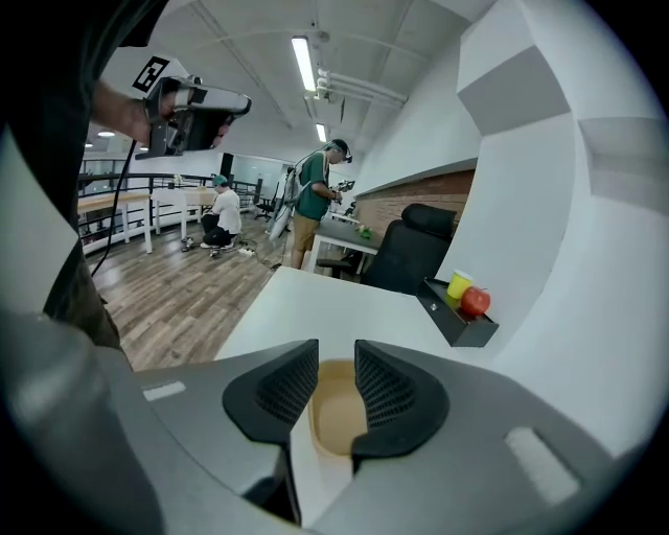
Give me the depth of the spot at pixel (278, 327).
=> Maybe 26.7 cm.
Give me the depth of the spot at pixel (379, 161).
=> Maybe 243.5 cm.
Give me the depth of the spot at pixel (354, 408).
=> Maybe 16.7 cm.
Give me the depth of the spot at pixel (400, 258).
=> Maybe 91.2 cm.
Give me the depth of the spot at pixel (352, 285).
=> Maybe 49.1 cm.
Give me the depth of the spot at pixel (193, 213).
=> Maybe 269.5 cm.
